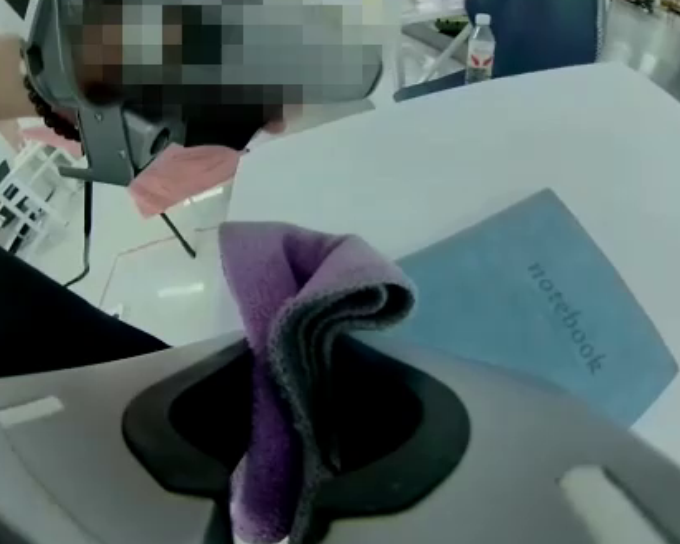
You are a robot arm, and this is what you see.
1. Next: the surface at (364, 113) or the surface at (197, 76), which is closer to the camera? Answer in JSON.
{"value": "surface at (197, 76)"}
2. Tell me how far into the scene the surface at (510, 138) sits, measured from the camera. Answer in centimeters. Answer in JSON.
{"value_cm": 19.2}
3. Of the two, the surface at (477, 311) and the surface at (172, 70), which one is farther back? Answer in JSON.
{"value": "surface at (477, 311)"}
